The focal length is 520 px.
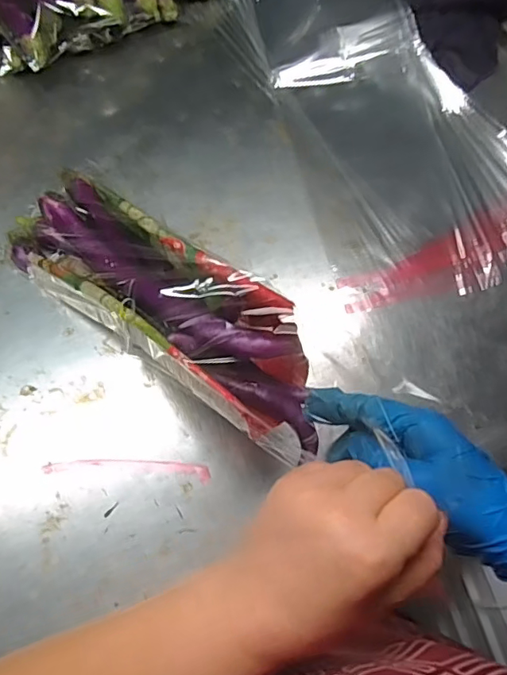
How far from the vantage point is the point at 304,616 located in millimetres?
220

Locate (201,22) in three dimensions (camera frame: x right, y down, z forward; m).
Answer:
(-0.071, -0.409, 0.704)

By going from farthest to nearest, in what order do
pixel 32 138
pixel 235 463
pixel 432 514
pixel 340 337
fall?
pixel 32 138 > pixel 340 337 > pixel 235 463 > pixel 432 514

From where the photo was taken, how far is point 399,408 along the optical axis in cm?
31.3

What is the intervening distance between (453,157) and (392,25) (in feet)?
0.619

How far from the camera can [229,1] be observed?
0.711 m

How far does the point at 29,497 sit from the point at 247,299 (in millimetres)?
287

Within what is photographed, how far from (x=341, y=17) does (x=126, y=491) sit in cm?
63.6

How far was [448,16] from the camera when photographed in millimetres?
684

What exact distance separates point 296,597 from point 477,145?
0.619 m

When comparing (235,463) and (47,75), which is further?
(47,75)

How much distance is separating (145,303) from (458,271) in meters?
0.365

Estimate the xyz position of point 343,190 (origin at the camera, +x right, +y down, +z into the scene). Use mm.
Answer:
(104, -170, 626)

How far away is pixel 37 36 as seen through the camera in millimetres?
574

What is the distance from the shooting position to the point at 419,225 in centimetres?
61.9

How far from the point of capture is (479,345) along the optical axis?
57.3 cm

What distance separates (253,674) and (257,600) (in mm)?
34

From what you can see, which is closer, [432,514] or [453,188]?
[432,514]

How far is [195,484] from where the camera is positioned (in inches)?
19.58

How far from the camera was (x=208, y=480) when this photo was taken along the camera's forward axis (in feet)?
1.642

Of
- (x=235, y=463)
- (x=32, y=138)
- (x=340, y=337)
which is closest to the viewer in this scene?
(x=235, y=463)

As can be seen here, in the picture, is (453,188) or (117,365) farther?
(453,188)

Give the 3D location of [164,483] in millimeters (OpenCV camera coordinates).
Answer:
(-89, 145, 494)
